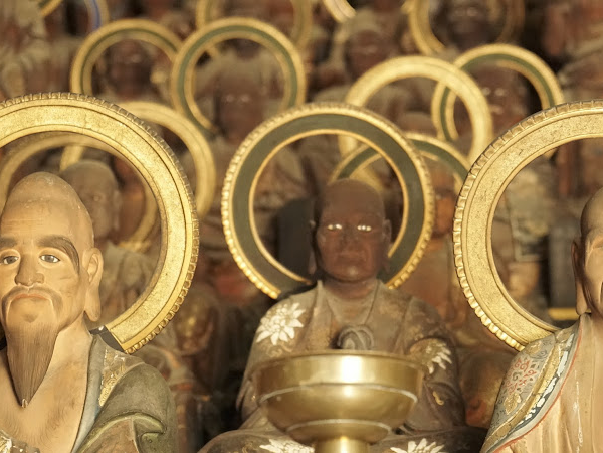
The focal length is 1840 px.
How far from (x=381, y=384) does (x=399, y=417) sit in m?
0.14

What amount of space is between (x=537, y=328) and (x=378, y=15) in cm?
437

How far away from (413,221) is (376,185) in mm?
937

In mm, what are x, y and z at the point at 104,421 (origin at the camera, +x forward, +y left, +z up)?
(6725, 721, -710)

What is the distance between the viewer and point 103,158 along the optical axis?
10289mm

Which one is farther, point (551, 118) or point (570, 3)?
point (570, 3)

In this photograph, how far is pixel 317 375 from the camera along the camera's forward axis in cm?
558

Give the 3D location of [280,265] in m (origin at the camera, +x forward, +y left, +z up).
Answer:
(8.51, 0.10, -0.18)

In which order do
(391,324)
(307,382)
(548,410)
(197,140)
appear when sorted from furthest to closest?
(197,140)
(391,324)
(548,410)
(307,382)

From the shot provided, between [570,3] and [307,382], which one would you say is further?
[570,3]

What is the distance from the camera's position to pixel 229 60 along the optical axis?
35.5ft

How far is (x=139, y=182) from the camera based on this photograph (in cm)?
992

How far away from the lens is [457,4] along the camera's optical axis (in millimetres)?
11020

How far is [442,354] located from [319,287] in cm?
67

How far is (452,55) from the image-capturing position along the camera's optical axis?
1080cm

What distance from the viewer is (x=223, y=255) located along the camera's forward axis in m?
9.87

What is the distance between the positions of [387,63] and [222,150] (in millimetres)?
1091

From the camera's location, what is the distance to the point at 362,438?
5557mm

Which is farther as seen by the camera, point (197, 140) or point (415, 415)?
point (197, 140)

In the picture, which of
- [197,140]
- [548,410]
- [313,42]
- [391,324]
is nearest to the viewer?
[548,410]

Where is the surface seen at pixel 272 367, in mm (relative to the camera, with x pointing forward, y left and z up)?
(5705, 89, -438)

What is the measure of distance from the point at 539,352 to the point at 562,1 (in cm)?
401

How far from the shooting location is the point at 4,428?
685cm
